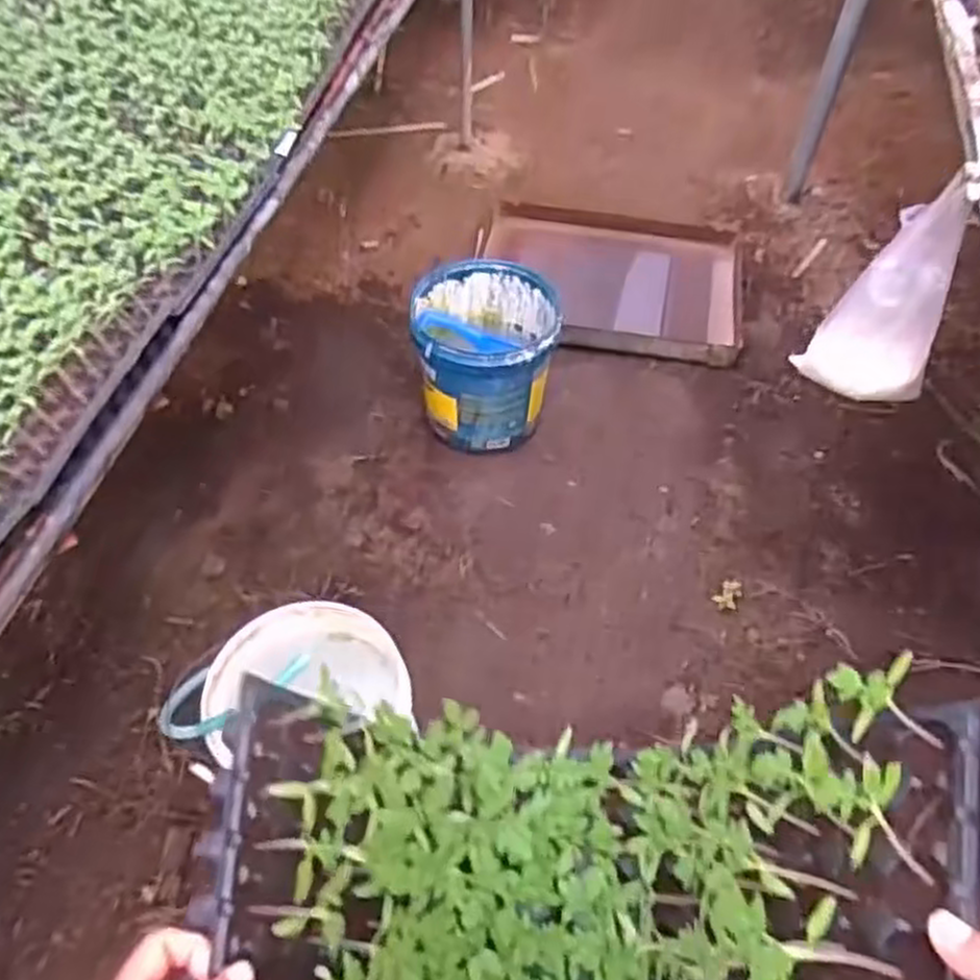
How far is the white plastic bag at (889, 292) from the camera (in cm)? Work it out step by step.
Edge pixels: (970, 165), (807, 377)
Physical size ~ 43.2 cm
Size in pixels = sqrt((970 - 807)**2 + (377 - 165)**2) = 267 px
Focal length ~ 820 px
Depth = focal length * physical size / size in pixels = 820 * 43.2 / 267 = 132.7 cm
